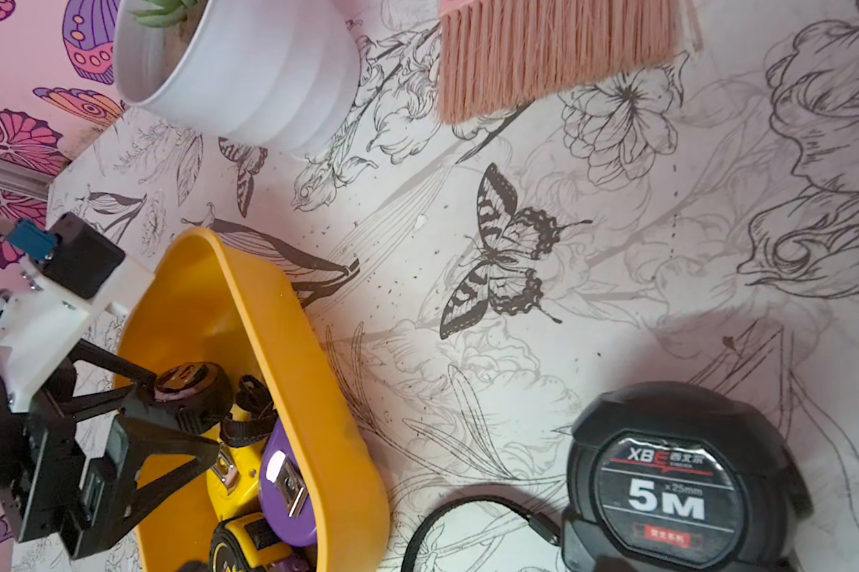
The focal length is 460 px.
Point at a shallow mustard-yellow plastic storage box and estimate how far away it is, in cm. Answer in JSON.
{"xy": [217, 310], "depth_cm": 37.6}
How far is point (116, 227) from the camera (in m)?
0.554
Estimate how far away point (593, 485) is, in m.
0.161
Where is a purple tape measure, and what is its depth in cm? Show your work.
Position in the image: (286, 502)
Endpoints: (265, 448), (302, 546)
Size in the image = √((302 − 265)² + (546 − 448)²) = 105 px
Real size ≈ 5.8 cm
Distance = focal length × real size / size in the image = 460 × 5.8 / 105 = 25.4 cm
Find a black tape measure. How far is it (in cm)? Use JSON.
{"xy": [690, 499], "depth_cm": 14.4}
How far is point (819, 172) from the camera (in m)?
0.166
